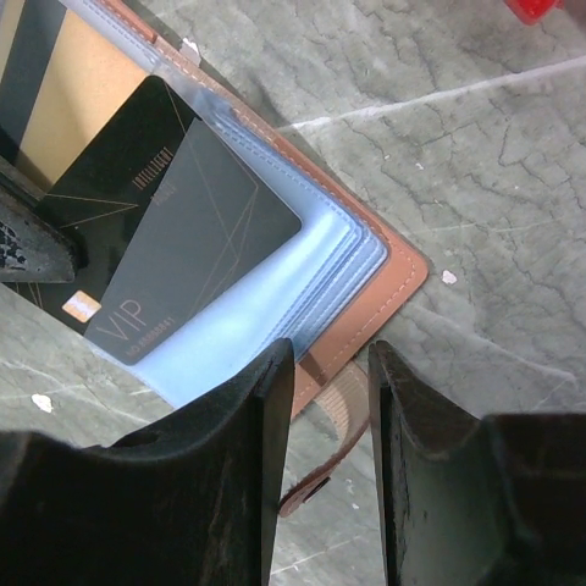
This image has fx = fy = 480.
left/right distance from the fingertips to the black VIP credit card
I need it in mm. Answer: That's 48 mm left.
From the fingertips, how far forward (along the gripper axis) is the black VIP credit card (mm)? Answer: Roughly 21 mm ahead of the tips.
